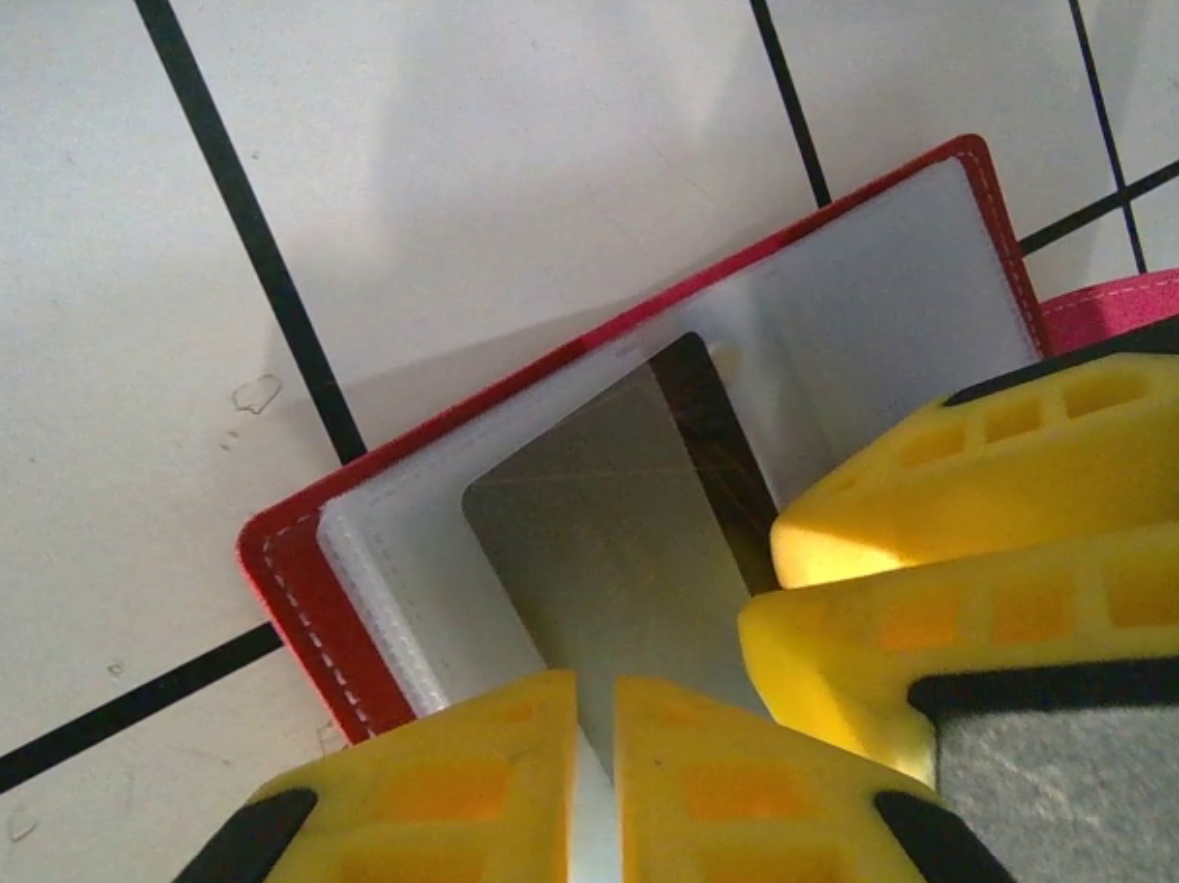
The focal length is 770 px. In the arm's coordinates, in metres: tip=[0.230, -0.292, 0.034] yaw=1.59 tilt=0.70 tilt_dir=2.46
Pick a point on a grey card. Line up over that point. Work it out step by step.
Grey card: at (604, 525)
Where the gripper would land: (512, 666)
Offset right in the picture ≈ 0.009 m
Offset up in the picture ≈ 0.022 m
Picture right, in the arm's axes = (cos(yaw), sin(yaw)) = (cos(1.59), sin(1.59)) = (-0.019, 1.000)
Picture up, in the arm's axes = (-sin(yaw), cos(yaw)) = (-1.000, -0.019)
Move = offset right · picture right + offset up · picture up = 0.009 · (-0.019, 1.000) + 0.022 · (-1.000, -0.019) = (-0.022, 0.009) m
New position = tip + move = (0.230, -0.292) + (-0.022, 0.009) = (0.208, -0.283) m
Length of the move = √((-0.022)² + 0.009²) = 0.024 m
Lined up before the move (within 0.02 m)? 0.024 ≥ 0.02, so no
